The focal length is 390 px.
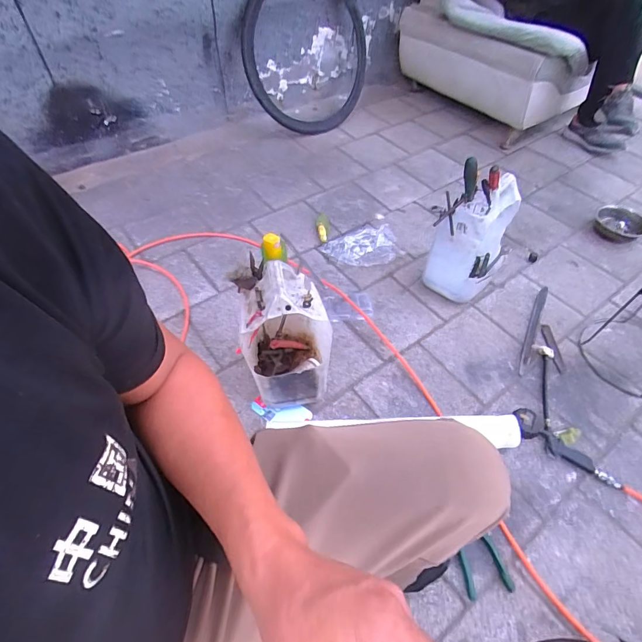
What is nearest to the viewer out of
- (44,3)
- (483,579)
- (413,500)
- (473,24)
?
(413,500)

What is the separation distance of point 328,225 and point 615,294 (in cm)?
95.0

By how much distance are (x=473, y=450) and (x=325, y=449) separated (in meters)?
0.15

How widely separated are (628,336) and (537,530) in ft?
2.15

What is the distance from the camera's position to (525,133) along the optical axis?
5.975ft

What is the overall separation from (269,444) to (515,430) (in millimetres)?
689

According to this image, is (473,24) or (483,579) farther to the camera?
(473,24)

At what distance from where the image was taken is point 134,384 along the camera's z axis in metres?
0.31

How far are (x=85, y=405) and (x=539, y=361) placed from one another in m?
1.13

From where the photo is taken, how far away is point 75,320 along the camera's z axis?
21.9 centimetres

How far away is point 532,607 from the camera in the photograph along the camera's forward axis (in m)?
0.74

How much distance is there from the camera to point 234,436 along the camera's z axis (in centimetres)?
34.1

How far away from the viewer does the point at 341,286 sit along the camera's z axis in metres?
1.25

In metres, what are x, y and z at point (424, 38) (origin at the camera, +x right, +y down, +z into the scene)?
(0.477, -1.296, 1.779)

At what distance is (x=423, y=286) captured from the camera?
4.088ft

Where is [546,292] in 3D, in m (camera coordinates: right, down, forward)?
(0.698, -0.088, 1.200)

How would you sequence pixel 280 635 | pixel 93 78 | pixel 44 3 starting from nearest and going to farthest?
pixel 280 635 → pixel 44 3 → pixel 93 78

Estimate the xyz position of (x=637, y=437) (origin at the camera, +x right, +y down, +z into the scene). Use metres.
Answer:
(0.783, 0.288, 0.960)

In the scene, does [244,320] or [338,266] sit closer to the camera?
[244,320]

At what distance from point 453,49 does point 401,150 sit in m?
0.46

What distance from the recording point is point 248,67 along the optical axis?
161.9 cm

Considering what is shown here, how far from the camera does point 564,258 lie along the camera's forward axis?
4.302ft

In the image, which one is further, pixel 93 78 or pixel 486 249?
pixel 93 78
